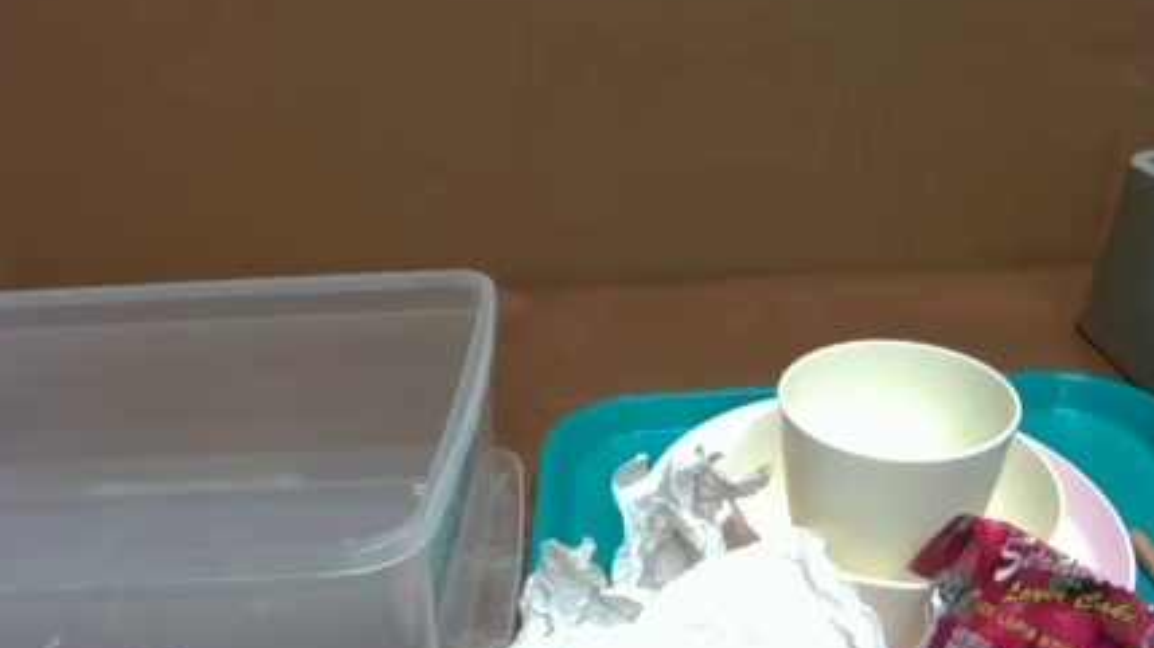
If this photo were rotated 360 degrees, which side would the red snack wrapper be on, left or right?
right
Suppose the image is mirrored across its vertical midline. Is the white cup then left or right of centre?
left
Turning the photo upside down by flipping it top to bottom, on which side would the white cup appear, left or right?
right
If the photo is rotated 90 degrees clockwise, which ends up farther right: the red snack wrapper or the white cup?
the white cup
